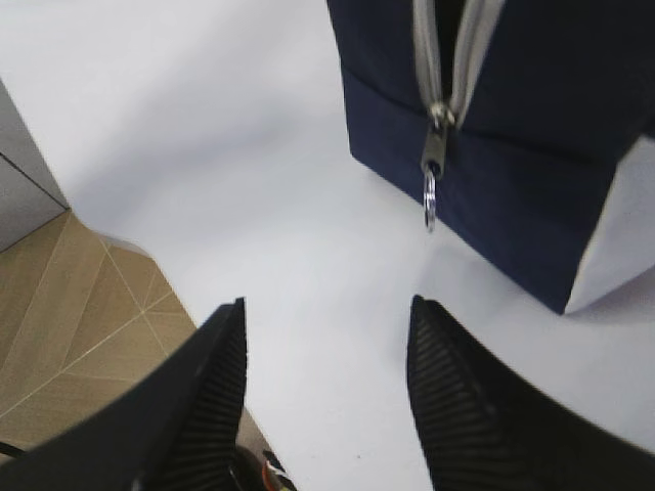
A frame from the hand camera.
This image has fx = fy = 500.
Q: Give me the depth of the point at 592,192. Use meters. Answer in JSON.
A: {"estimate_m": 0.163}
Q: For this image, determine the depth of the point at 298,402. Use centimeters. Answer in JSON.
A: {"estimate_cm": 23.3}
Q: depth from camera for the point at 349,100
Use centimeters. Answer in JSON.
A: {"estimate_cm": 22.2}
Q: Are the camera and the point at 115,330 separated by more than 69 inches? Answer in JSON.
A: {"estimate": false}
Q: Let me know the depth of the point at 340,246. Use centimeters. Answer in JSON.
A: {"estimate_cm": 27.1}
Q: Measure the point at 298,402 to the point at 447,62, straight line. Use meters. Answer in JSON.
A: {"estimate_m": 0.161}
